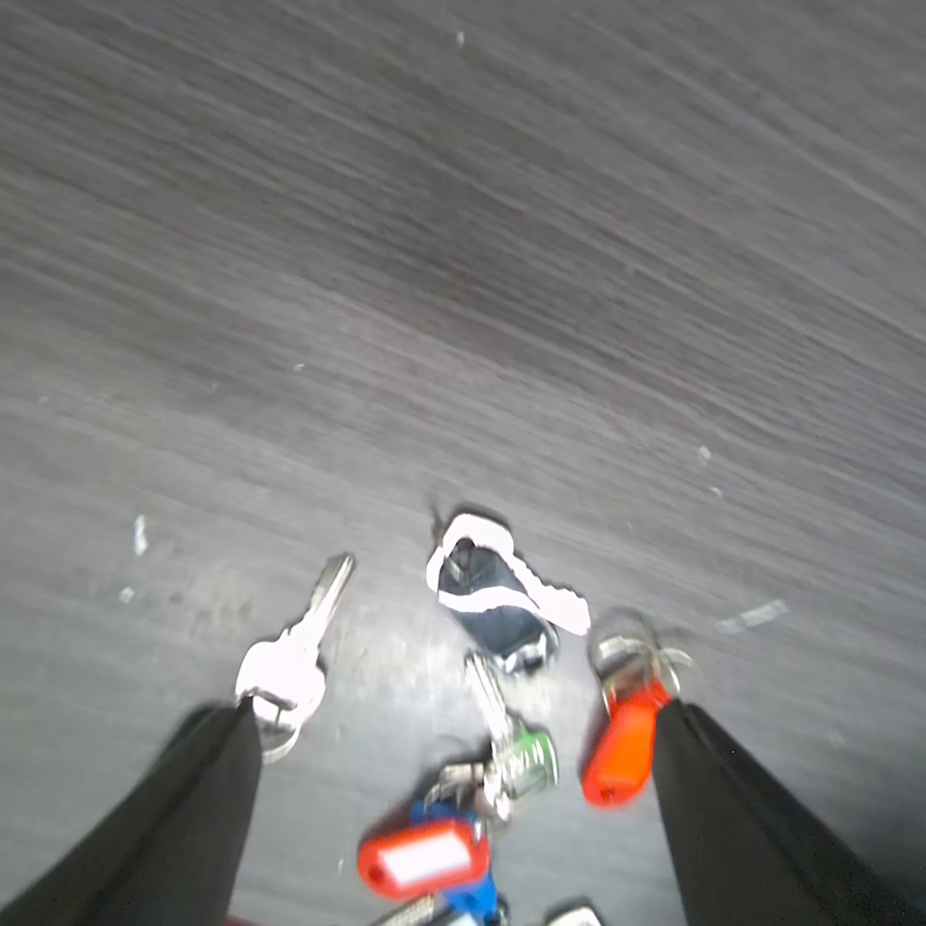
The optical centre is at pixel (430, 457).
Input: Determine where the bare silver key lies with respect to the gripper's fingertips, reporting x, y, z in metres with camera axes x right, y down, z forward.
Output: [-0.044, 0.005, 0.057]
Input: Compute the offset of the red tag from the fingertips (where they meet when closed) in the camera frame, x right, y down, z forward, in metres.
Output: [0.058, 0.042, 0.071]
